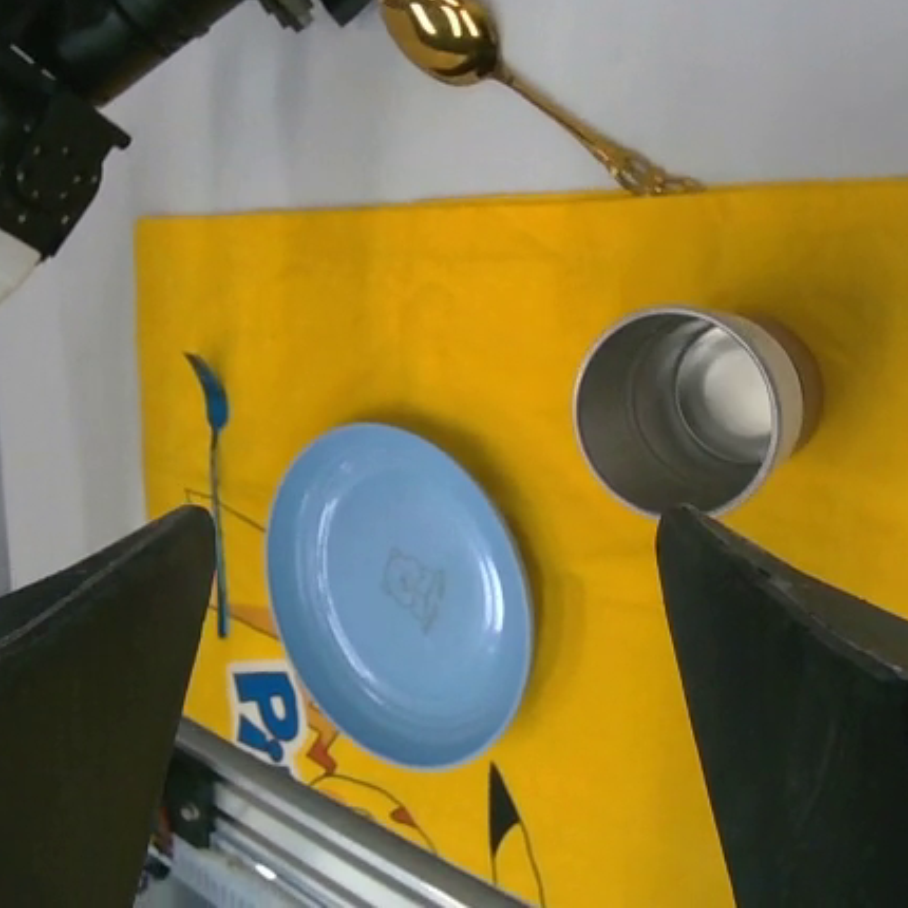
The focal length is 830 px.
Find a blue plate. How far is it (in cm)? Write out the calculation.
Position in the image: (395, 575)
Opposite edges: (323, 435), (474, 754)
Span in pixels = √((474 − 323)² + (754 − 435)²) = 353 px
Physical span ≈ 19.5 cm
Depth = focal length × physical span ÷ span in pixels = 830 × 19.5 ÷ 353 = 45.8 cm
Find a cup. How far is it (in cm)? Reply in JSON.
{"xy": [695, 400], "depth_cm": 36.8}
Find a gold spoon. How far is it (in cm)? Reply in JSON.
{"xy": [442, 30], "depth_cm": 41.2}
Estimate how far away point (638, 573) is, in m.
0.396
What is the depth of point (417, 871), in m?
0.519
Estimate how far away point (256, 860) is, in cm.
62.2
